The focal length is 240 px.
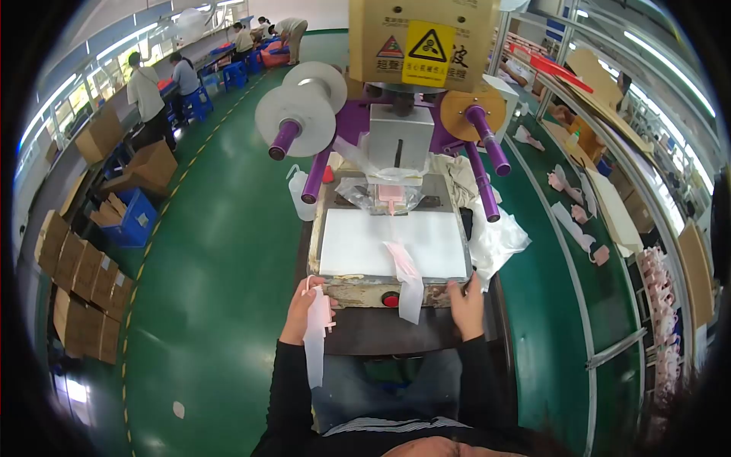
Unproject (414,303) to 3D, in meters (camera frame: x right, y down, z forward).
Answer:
(0.091, 0.169, 0.484)

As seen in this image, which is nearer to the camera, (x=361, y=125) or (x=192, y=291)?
(x=361, y=125)

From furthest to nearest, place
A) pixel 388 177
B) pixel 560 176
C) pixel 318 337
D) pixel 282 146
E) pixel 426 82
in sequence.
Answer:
pixel 560 176
pixel 388 177
pixel 318 337
pixel 282 146
pixel 426 82

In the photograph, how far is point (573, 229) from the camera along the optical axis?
0.61 m

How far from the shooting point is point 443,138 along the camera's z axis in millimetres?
569

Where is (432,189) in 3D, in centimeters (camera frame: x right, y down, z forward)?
(17.5, -10.4, 66.5)

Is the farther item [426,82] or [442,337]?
[442,337]

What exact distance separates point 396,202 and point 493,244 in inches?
11.82

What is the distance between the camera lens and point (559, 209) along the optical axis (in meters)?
0.67

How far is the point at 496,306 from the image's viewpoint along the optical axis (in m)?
0.54

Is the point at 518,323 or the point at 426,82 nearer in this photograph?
the point at 426,82

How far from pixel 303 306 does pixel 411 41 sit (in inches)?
18.18

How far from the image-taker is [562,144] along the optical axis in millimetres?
981

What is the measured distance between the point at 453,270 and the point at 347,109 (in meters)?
0.46

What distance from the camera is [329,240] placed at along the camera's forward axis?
557 mm

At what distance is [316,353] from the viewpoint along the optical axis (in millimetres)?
421

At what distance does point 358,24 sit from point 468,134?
37.4 centimetres

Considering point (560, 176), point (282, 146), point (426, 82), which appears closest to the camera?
point (426, 82)

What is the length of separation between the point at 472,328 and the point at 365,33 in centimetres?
54.1

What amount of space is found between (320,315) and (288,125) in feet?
1.17

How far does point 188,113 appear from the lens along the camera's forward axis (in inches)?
94.45

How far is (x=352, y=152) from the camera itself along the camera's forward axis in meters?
0.48

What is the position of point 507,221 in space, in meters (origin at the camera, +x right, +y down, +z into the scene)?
(0.407, -0.014, 0.625)
